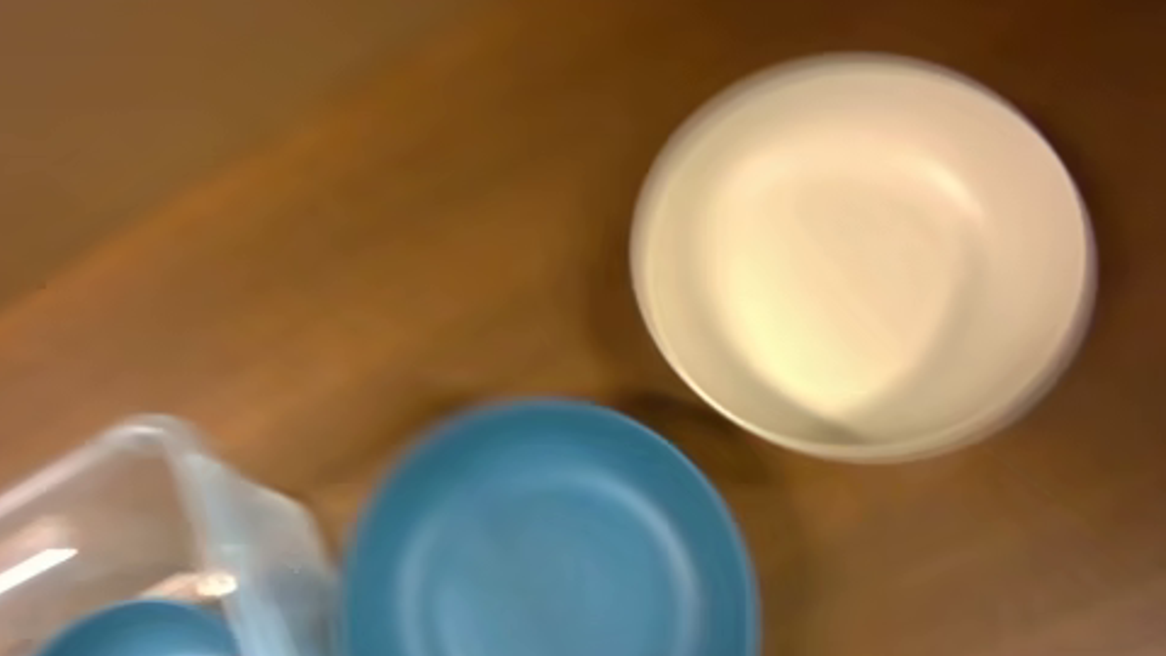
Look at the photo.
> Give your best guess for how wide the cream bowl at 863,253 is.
About 21.5 centimetres.
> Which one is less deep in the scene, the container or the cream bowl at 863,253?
The container.
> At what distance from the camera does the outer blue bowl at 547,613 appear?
About 41.2 centimetres.
